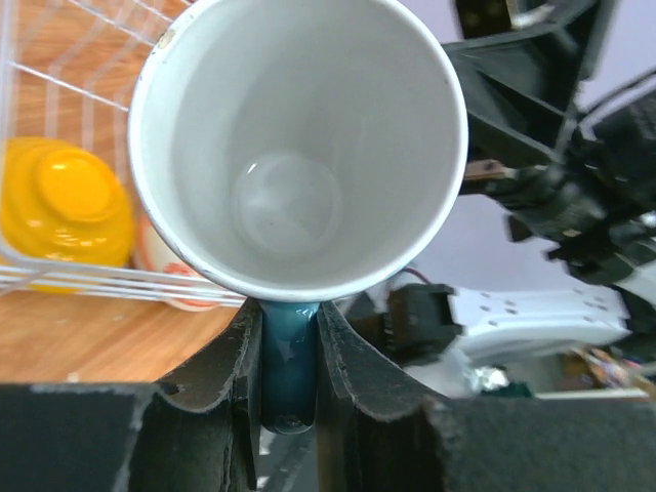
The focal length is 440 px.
Looking at this photo, what's the depth of the spot at <481, 160>? 254 mm.
How far is the spot at <357, 298> from where the picture was taken? 644 mm.
How far away from the viewer does the spot at <613, 183> sit? 285 mm.
What's the 3D distance the spot at <325, 367> to the spot at <288, 216>? 76 mm.
What distance is the spot at <490, 216> from the camera at? 769 mm.
What is the depth value of the spot at <325, 367>? 94 mm.
